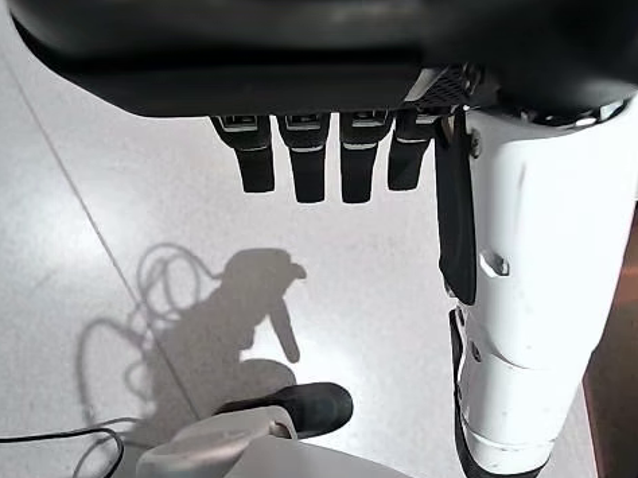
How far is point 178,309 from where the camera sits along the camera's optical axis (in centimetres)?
59.2

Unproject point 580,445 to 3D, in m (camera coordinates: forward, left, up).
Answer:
(0.598, -0.361, -0.284)

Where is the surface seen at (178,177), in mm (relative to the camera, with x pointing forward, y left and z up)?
(626, 201, 89)

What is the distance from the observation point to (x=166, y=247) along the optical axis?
0.606 m

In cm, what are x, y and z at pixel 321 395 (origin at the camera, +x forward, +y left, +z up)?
(57.1, -0.3, -20.2)

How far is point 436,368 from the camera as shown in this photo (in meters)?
0.599

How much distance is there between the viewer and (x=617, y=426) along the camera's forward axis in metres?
0.605

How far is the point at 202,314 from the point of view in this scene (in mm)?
593

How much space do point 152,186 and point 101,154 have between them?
8.7cm

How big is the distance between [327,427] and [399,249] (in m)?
0.257

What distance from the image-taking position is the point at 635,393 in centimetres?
61.4

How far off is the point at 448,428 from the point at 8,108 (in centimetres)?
75.7

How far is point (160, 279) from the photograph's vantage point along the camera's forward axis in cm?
59.7

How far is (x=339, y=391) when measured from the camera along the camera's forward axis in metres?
0.582

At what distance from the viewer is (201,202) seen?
622mm

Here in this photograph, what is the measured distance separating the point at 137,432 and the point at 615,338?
0.671 metres

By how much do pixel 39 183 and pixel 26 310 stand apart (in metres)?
0.171

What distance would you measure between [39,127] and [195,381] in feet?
1.376
